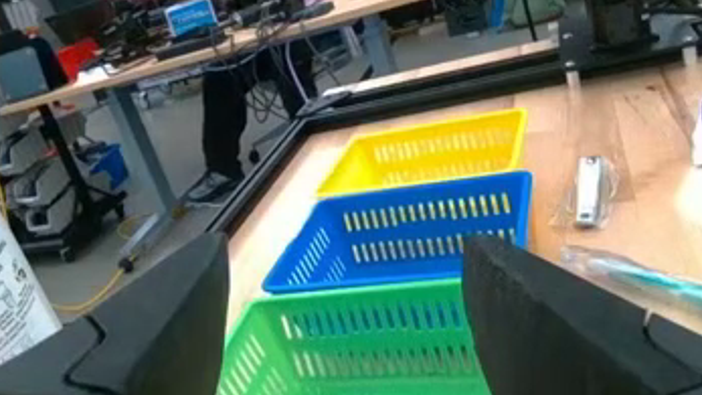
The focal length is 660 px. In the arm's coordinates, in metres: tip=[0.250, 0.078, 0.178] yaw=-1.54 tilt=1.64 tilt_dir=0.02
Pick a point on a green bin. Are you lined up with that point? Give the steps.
Green bin: pixel (351, 381)
Spot straight below the gripper: below the image
Error right in the image ≈ -0.032 m
Error up in the image ≈ 0.221 m
Image right, in the arm's axes = (cos(yaw), sin(yaw)) = (cos(-1.54), sin(-1.54)) = (0.031, -1.000)
Image up, in the arm's axes = (-sin(yaw), cos(yaw)) = (1.000, 0.031)
Move = error right × image right + error up × image up = -0.032 × (0.031, -1.000) + 0.221 × (1.000, 0.031) = (0.220, 0.039) m
Target = tip + move = (0.250, 0.078) + (0.220, 0.039) = (0.470, 0.117) m
Distance to move = √(0.220² + 0.039²) = 0.223 m
Lined up (within 0.02 m)? 0.223 ≥ 0.02, so no
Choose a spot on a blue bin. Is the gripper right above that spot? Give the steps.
Blue bin: pixel (381, 238)
Spot straight below the gripper: below the image
Error right in the image ≈ 0.007 m
Error up in the image ≈ 0.336 m
Image right, in the arm's axes = (cos(yaw), sin(yaw)) = (cos(-1.54), sin(-1.54)) = (0.031, -1.000)
Image up, in the arm's axes = (-sin(yaw), cos(yaw)) = (1.000, 0.031)
Move = error right × image right + error up × image up = 0.007 × (0.031, -1.000) + 0.336 × (1.000, 0.031) = (0.336, 0.003) m
Target = tip + move = (0.250, 0.078) + (0.336, 0.003) = (0.586, 0.081) m
Distance to move = √(0.336² + 0.003²) = 0.336 m
Lined up (within 0.02 m)? 0.336 ≥ 0.02, so no
